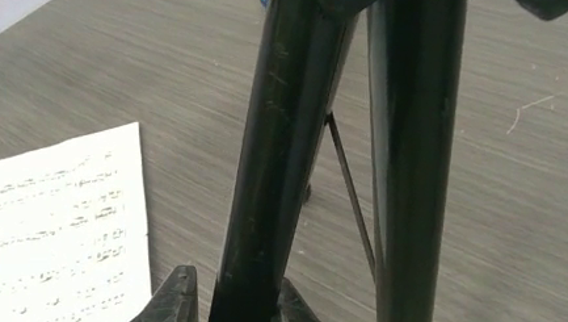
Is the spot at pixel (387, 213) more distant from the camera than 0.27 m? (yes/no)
no
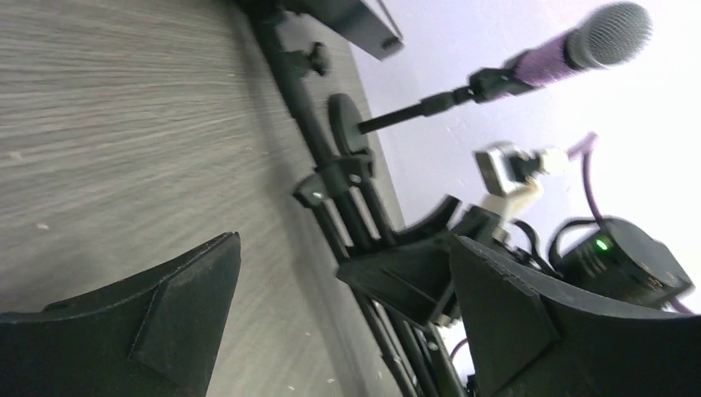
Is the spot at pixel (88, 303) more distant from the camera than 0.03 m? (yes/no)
yes
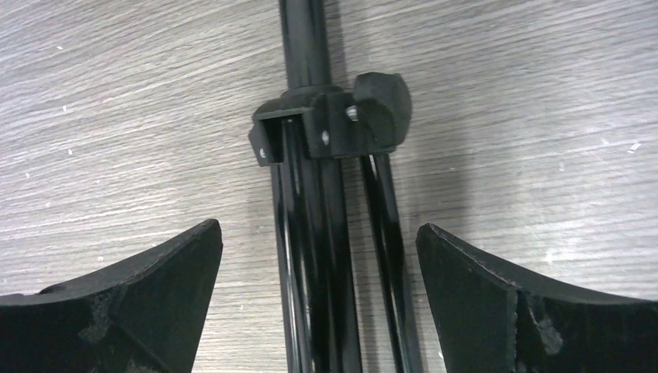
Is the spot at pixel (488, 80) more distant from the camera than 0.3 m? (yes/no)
no
